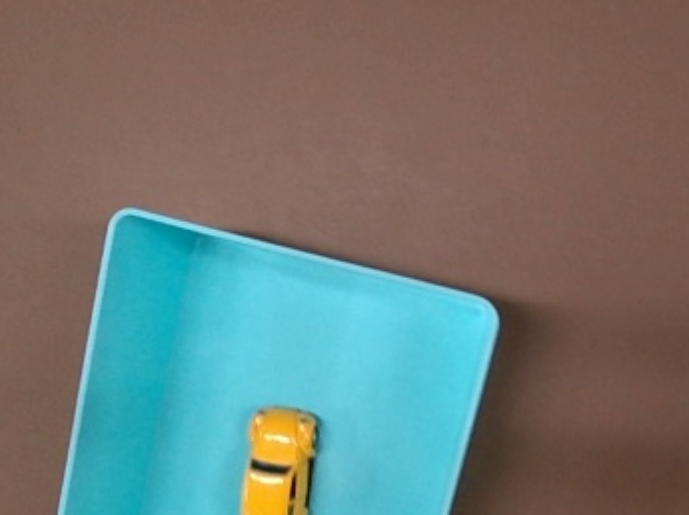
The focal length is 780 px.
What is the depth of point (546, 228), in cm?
52.9
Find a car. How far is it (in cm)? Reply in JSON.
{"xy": [276, 480], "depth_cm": 53.8}
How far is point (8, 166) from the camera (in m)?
0.573
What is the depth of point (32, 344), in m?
0.587
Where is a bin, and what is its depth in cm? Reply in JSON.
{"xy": [148, 302], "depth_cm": 52.6}
